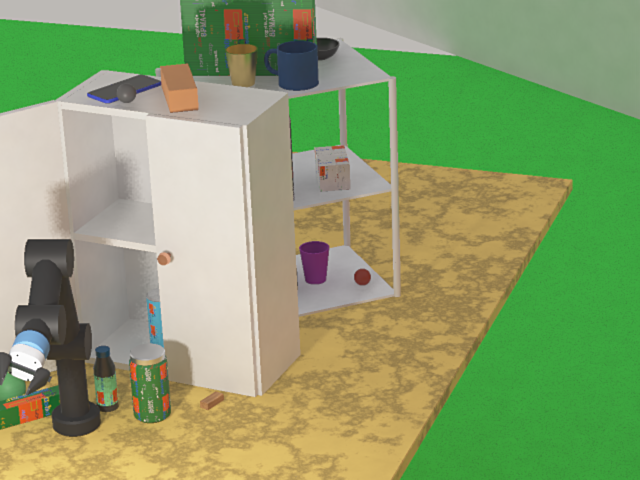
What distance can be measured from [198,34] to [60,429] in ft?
3.04

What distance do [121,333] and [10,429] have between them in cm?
42.6

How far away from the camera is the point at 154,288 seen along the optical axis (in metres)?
4.32

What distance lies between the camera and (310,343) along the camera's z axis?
14.031 feet

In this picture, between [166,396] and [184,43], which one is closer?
[166,396]

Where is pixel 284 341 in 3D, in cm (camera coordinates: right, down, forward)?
(-7.5, 21.4, 414.2)

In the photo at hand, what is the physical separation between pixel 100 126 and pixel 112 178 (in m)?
0.13

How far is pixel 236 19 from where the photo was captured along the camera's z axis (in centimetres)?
424.7

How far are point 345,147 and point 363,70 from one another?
330mm

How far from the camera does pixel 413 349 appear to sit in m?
4.23

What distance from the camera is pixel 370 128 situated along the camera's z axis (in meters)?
7.79

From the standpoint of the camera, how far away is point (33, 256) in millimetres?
3706

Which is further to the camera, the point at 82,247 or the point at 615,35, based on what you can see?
the point at 615,35

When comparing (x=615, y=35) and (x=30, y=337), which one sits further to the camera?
(x=615, y=35)

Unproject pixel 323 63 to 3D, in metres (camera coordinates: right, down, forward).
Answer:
(0.008, -0.391, 4.357)

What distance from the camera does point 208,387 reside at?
410.4cm

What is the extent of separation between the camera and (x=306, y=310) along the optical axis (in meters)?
4.41
